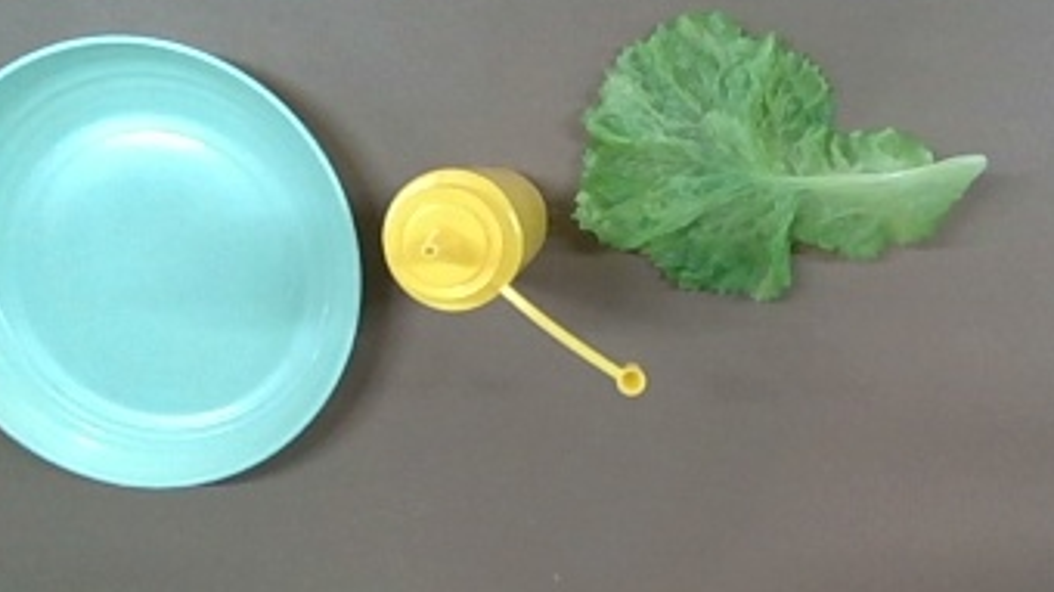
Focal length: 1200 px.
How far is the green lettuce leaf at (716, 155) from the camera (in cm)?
52.8
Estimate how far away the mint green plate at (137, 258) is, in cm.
53.2
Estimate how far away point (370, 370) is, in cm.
56.0
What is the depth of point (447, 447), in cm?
56.7
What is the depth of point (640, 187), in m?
0.526
